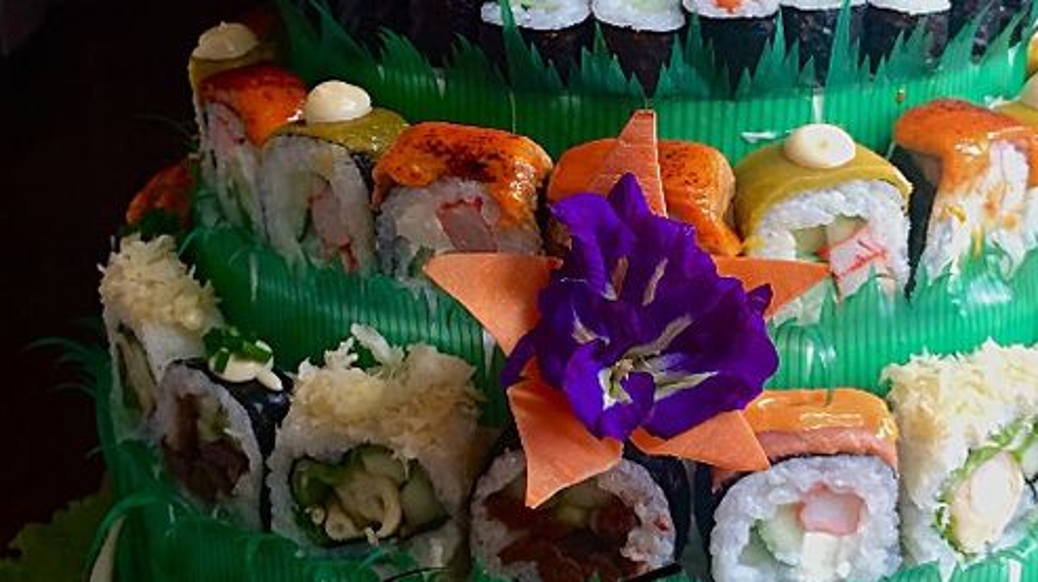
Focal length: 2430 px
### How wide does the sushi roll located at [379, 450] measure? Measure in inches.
That'd be about 1.9in.

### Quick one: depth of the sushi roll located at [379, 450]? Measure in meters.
0.603m or so.

